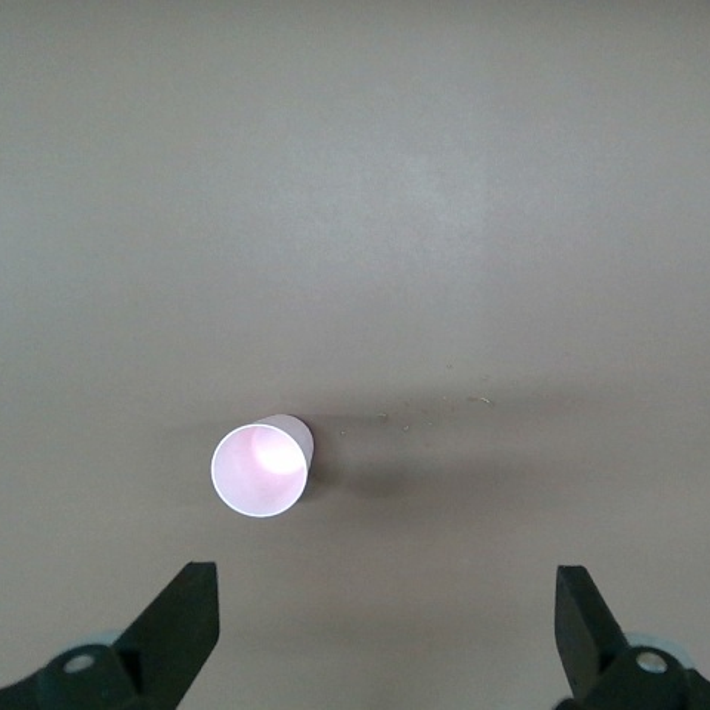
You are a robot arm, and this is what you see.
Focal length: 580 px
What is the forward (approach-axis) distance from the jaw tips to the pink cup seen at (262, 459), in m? About 0.367 metres
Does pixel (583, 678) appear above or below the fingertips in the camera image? Below
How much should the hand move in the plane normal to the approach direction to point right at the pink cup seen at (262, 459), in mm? 143 millimetres left, 62 millimetres down
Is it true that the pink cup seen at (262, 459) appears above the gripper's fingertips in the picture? Yes
